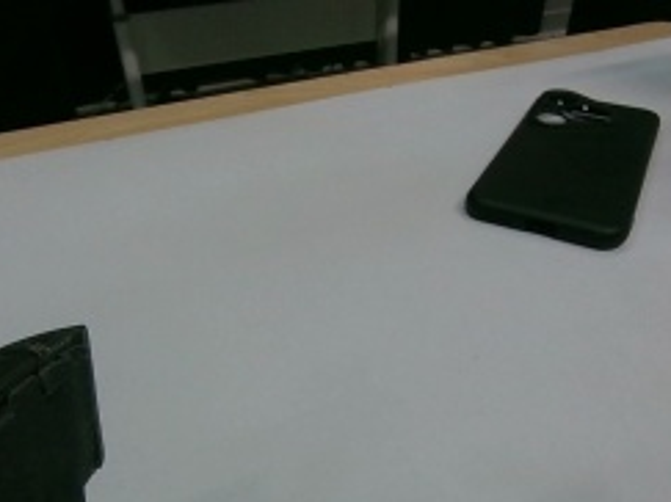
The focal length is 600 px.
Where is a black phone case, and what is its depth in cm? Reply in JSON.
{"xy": [559, 186], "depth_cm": 30.1}
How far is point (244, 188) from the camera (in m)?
0.324
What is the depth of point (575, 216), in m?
0.280
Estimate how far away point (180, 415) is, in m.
0.204
